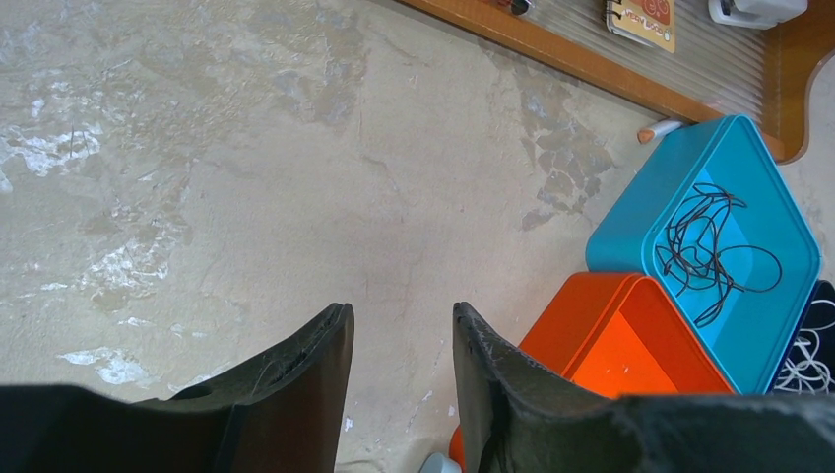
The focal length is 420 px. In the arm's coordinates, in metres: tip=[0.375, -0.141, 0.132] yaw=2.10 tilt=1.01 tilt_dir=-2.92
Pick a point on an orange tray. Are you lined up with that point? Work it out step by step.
Orange tray: pixel (612, 314)
Going straight down, the gripper lands at: (325, 301)
Gap right in the picture ≈ 0.174 m
Gap up in the picture ≈ -0.009 m
Picture right, in the arm's axes = (cos(yaw), sin(yaw)) = (cos(2.10), sin(2.10)) = (-0.505, 0.863)
Picture up, in the arm's axes = (-sin(yaw), cos(yaw)) = (-0.863, -0.505)
Move = gap right × picture right + gap up × picture up = 0.174 × (-0.505, 0.863) + (-0.009) × (-0.863, -0.505) = (-0.080, 0.155) m
Target = tip + move = (0.375, -0.141) + (-0.080, 0.155) = (0.295, 0.014) m
Length of the move = √((-0.080)² + 0.155²) = 0.174 m
Lined up (within 0.02 m)? 0.174 ≥ 0.02, so no
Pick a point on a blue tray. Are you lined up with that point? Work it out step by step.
Blue tray: pixel (740, 162)
Going straight down, the gripper lands at: (325, 301)
Gap right in the picture ≈ 0.375 m
Gap up in the picture ≈ 0.125 m
Picture right, in the arm's axes = (cos(yaw), sin(yaw)) = (cos(2.10), sin(2.10)) = (-0.505, 0.863)
Picture up, in the arm's axes = (-sin(yaw), cos(yaw)) = (-0.863, -0.505)
Move = gap right × picture right + gap up × picture up = 0.375 × (-0.505, 0.863) + 0.125 × (-0.863, -0.505) = (-0.297, 0.261) m
Target = tip + move = (0.375, -0.141) + (-0.297, 0.261) = (0.078, 0.120) m
Length of the move = √((-0.297)² + 0.261²) = 0.395 m
Lined up (within 0.02 m)? 0.395 ≥ 0.02, so no
